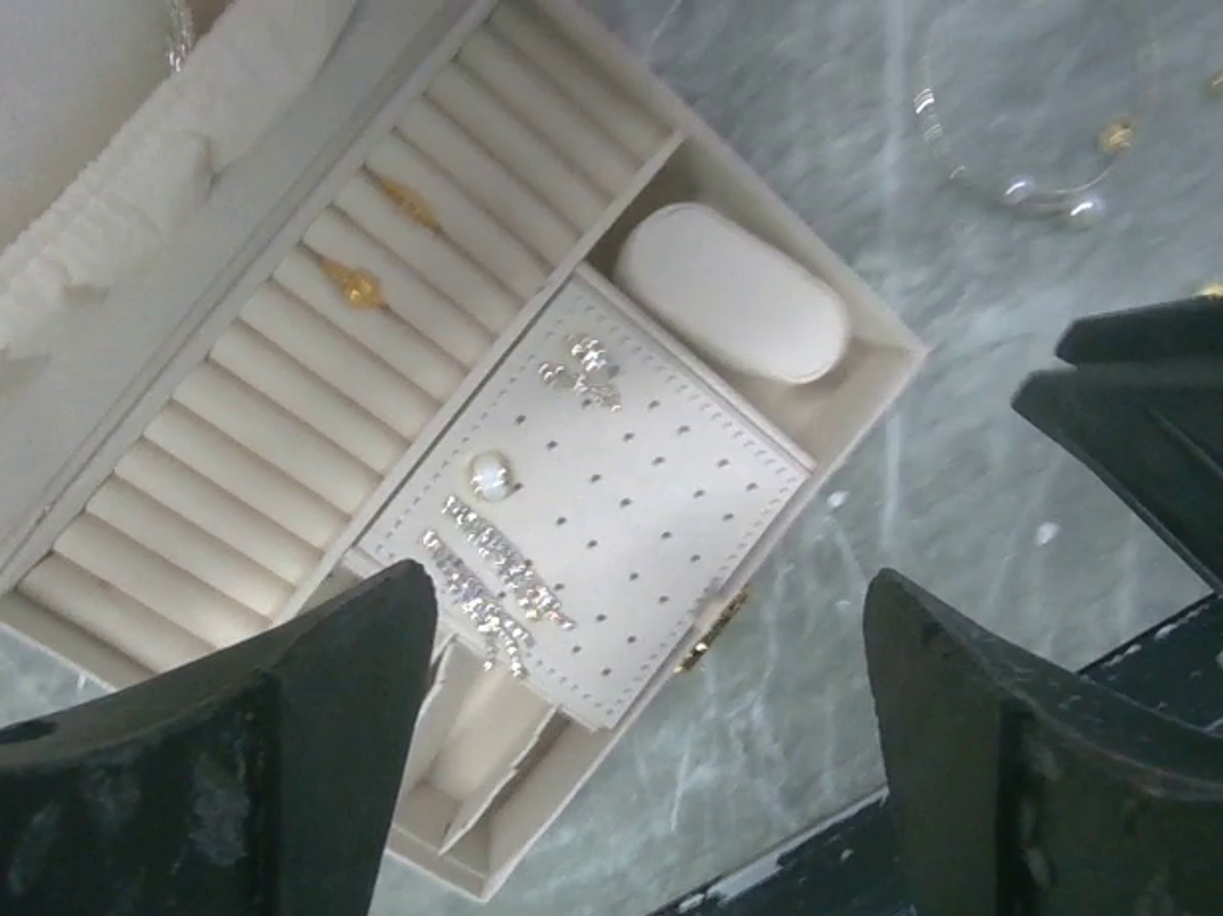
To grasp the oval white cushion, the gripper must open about 3.7 cm.
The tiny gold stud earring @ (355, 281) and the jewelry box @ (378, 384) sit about 3.0 cm from each other.
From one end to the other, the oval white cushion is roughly 7.2 cm.
